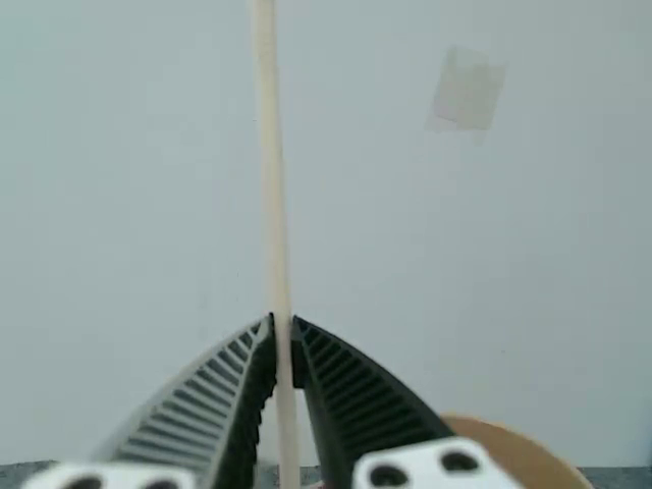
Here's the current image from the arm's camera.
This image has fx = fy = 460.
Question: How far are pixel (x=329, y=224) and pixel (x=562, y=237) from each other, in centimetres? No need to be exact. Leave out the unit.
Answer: 21

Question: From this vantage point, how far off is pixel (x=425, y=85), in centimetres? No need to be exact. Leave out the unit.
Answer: 34

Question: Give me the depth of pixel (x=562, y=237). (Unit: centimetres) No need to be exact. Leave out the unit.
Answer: 40

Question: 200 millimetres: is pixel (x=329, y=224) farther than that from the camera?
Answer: Yep

